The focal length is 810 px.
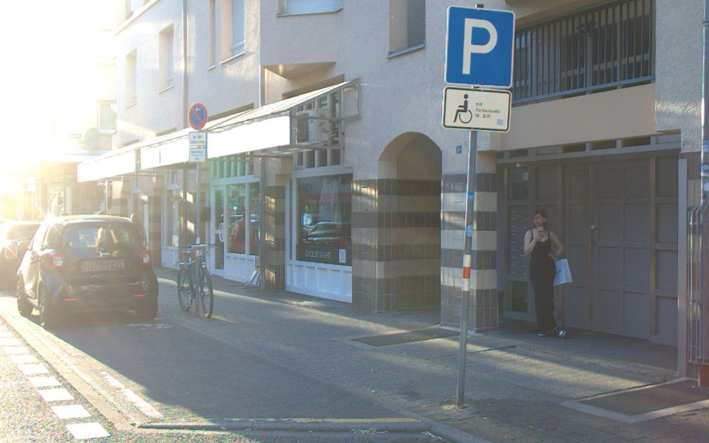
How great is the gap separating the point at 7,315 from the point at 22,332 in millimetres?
2129

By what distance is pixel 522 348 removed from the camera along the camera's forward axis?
374 inches

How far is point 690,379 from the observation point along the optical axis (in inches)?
301

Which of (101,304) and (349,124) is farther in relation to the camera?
(349,124)

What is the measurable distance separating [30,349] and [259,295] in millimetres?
6375

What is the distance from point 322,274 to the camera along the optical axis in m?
15.1

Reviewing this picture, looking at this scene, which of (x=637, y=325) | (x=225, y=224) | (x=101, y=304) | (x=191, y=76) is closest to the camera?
(x=637, y=325)

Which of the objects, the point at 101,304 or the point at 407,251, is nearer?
the point at 101,304

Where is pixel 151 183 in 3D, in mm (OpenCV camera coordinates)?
(-6066, -1070, 24285)

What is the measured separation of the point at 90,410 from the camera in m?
6.98

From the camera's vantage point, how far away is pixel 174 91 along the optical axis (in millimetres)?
22125

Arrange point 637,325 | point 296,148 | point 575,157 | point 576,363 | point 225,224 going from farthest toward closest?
point 225,224
point 296,148
point 575,157
point 637,325
point 576,363

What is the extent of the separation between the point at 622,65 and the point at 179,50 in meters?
14.3

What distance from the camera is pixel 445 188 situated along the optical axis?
11182 mm

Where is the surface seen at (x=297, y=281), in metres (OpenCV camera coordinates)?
(-1.13, 1.13, 16.00)

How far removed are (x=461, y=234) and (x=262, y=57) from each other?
7443 mm

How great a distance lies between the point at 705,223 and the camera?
7440mm

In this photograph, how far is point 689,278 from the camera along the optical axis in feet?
25.3

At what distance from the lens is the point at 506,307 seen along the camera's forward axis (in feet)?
40.2

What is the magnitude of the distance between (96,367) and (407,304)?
18.9ft

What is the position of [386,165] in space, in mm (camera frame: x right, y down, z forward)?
(506, -848, 12797)

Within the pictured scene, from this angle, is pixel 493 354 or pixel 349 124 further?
pixel 349 124

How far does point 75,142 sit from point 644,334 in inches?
1233
